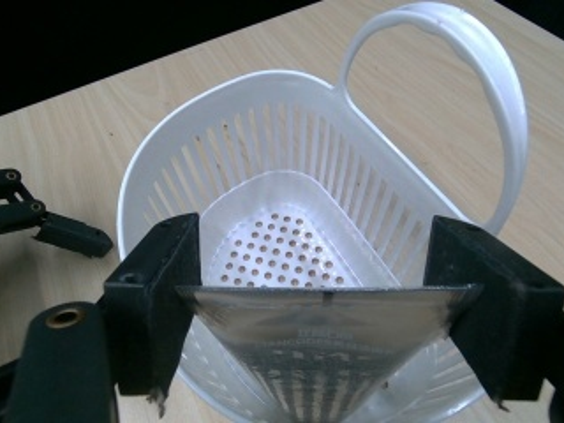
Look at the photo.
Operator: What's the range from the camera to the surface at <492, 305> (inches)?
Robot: 2.9 inches
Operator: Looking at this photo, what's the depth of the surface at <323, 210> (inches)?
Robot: 9.5 inches
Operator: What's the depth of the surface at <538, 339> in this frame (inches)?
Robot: 2.6 inches
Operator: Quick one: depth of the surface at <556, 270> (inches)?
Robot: 9.2 inches
